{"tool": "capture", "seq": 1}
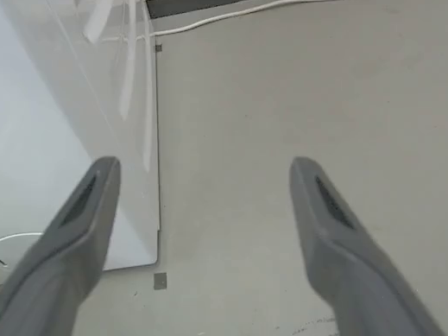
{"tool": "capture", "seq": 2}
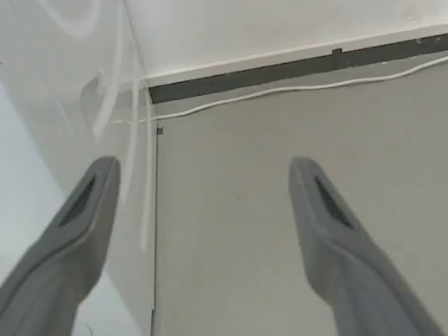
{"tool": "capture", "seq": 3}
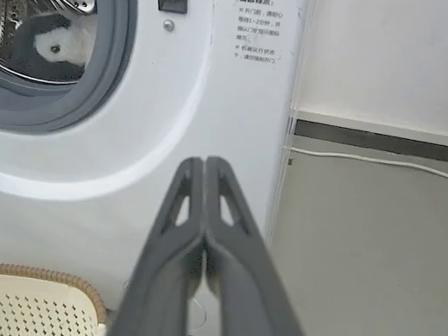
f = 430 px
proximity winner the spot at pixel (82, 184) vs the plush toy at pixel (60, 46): spot at pixel (82, 184)
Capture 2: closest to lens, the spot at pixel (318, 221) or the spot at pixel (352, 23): spot at pixel (318, 221)
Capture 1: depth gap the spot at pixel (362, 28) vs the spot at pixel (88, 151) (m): 0.408
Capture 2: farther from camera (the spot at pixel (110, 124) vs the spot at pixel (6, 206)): spot at pixel (110, 124)
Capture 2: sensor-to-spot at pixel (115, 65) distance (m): 0.564
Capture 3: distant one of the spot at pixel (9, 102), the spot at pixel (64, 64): spot at pixel (64, 64)
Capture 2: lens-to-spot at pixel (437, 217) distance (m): 0.626
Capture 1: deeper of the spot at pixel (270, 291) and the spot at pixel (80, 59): spot at pixel (270, 291)
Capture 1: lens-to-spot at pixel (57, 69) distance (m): 0.271
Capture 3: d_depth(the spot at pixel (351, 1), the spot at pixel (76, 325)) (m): 0.242
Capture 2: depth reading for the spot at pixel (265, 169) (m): 0.738
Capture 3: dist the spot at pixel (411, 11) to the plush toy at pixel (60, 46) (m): 0.603
